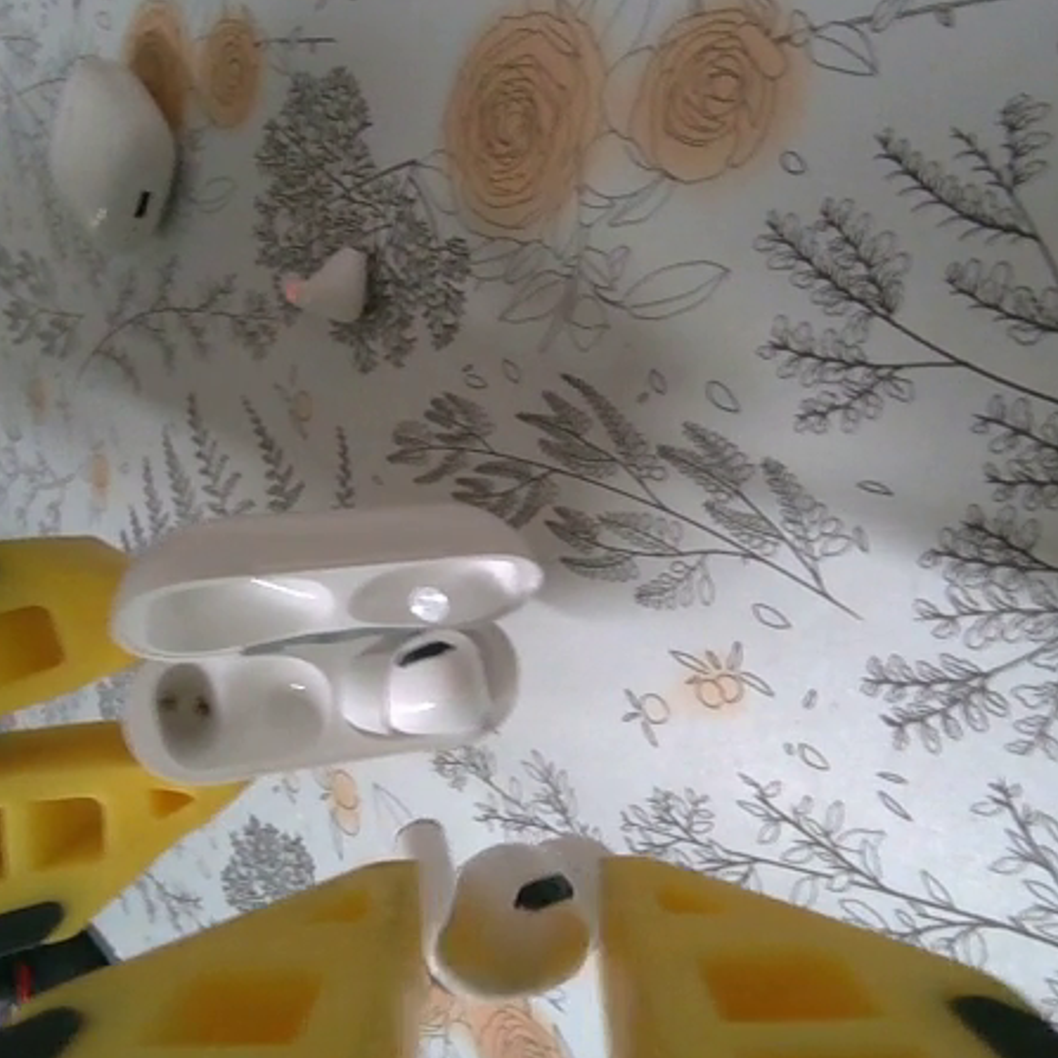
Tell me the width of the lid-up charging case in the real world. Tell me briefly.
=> Something like 5.3 cm.
